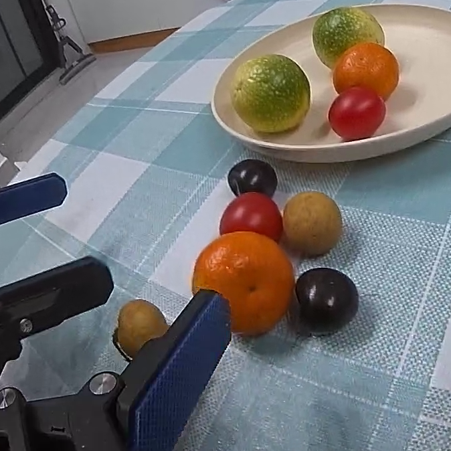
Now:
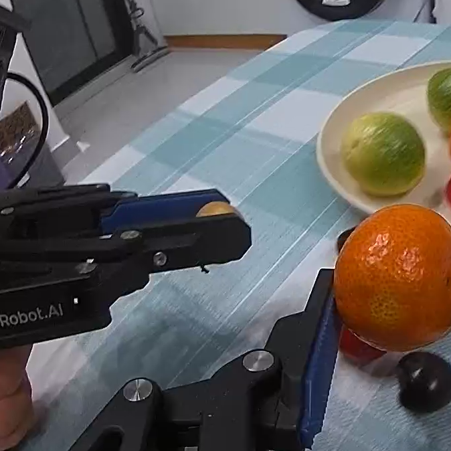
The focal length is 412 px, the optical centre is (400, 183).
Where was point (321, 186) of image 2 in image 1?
[220, 135]
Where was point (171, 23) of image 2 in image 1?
[94, 30]
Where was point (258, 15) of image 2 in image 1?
[176, 7]
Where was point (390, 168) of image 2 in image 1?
[273, 102]
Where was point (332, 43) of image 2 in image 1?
[236, 16]
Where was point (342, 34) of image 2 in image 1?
[245, 6]
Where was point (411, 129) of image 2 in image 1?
[292, 64]
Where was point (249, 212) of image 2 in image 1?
[156, 174]
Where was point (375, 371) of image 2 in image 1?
hidden
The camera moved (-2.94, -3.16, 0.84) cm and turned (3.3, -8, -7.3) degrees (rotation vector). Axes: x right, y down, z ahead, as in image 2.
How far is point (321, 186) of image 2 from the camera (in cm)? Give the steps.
Match in image 1: (220, 135)
Lens distortion: too large to triangulate
Depth by eye ≈ 27.6 cm
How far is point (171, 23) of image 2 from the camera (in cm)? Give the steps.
Match in image 1: (94, 30)
Lens distortion: too large to triangulate
Depth by eye ≈ 203.5 cm
